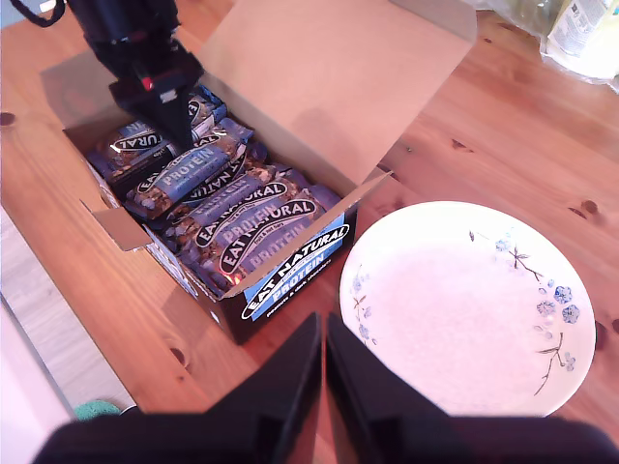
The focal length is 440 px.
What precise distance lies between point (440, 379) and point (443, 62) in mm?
247

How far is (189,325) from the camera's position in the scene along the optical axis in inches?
14.77

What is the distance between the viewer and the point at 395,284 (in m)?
0.383

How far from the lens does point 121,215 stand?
0.356 m

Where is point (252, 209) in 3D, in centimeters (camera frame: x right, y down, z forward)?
(-5.3, -2.1, 36.4)

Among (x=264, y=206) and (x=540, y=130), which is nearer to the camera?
(x=264, y=206)

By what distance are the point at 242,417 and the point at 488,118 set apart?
1.744ft

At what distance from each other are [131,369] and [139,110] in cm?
20.3

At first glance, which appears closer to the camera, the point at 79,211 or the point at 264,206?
the point at 264,206

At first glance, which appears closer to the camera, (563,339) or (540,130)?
(563,339)

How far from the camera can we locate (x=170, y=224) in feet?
1.235

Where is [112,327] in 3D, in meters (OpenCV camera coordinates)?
(-0.173, 0.079, 0.375)

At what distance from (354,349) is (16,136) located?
560 mm

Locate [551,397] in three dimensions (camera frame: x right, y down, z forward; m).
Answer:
(0.166, 0.115, 0.310)

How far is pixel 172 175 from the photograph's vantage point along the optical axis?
0.393 metres

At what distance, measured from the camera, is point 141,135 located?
16.38 inches

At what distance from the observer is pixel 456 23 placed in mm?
340

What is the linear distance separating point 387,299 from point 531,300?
0.120 m

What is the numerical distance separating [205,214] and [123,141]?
11.8cm

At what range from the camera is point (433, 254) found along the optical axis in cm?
39.9

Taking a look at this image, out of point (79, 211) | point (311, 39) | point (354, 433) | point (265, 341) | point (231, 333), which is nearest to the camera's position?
point (354, 433)

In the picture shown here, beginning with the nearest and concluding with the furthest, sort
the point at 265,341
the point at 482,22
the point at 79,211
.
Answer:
the point at 265,341 → the point at 79,211 → the point at 482,22

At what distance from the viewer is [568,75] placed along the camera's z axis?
56.0 centimetres
